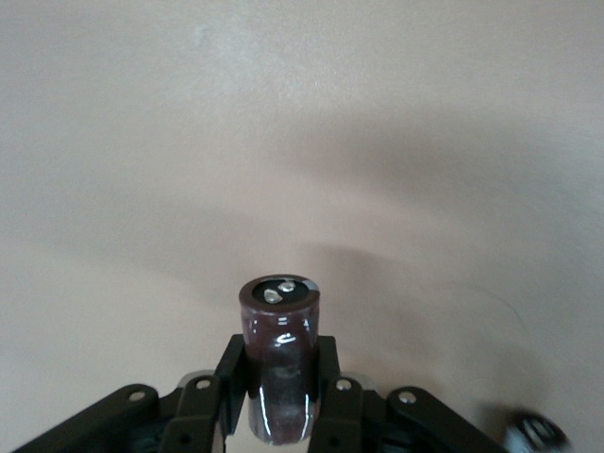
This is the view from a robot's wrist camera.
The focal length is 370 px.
The picture puts the dark maroon electrolytic capacitor at [278, 359] at a depth of 128 millimeters.
The offset in depth of the surface at [194, 192] relative to the surface at [168, 404] is 89 millimeters.
The distance from the surface at [27, 70] to the dark maroon electrolytic capacitor at [278, 359] is 206 millimeters.
The surface at [176, 270] is at a depth of 219 millimeters.
